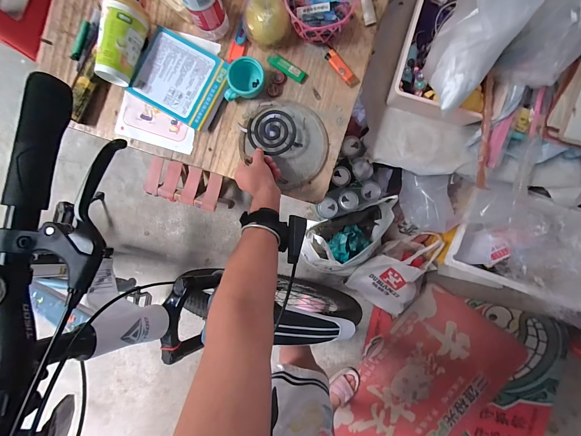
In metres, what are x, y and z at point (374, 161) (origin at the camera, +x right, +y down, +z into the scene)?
(0.212, -0.144, 0.681)

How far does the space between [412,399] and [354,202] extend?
0.901 m

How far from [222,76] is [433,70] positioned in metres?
0.417

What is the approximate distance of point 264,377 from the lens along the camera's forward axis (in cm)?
21.8

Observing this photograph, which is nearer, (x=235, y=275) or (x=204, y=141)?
(x=235, y=275)

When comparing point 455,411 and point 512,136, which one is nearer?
point 512,136

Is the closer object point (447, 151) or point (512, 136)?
point (512, 136)

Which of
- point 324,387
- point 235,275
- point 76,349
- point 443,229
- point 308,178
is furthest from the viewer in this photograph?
point 443,229

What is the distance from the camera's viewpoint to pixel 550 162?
63.4 cm

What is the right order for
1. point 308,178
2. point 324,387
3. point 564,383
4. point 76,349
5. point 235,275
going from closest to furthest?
point 235,275 < point 76,349 < point 308,178 < point 324,387 < point 564,383

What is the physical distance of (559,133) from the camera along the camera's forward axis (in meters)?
0.537

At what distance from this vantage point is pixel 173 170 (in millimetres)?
904

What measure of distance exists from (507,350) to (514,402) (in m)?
0.211

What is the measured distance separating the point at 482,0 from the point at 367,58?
19.2 centimetres

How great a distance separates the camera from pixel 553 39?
18.54 inches

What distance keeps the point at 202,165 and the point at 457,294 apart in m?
1.057

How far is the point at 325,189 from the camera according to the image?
1.806 ft

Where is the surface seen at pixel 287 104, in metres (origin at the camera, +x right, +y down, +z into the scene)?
(-0.006, -0.228, 0.542)

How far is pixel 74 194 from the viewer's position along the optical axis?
3.358 ft

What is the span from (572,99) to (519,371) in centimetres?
105.0

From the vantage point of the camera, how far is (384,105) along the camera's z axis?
0.652m

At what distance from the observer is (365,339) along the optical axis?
108.1 cm

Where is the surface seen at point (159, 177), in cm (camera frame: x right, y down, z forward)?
(-43.3, -13.4, 89.0)
